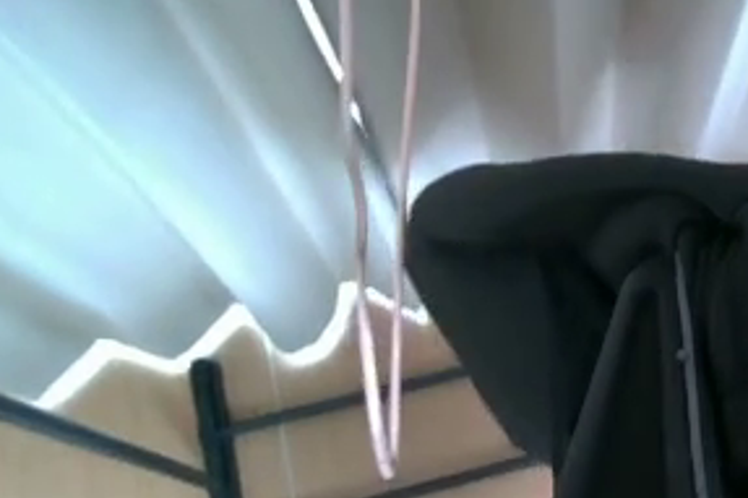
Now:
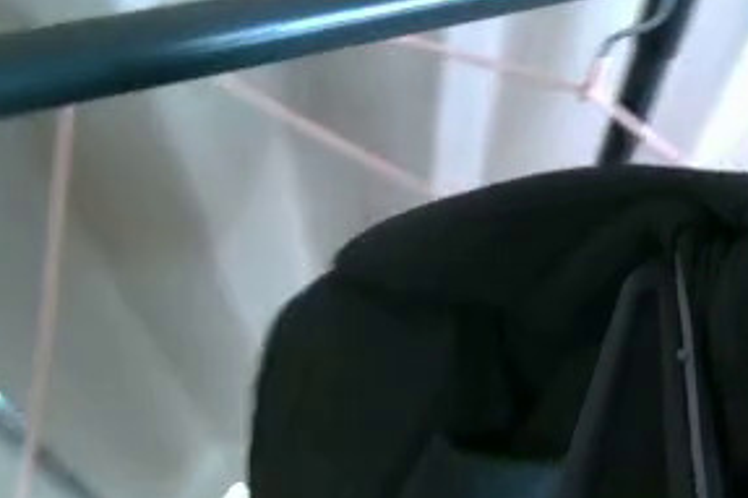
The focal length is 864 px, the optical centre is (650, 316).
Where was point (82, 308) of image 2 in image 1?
[425, 10]
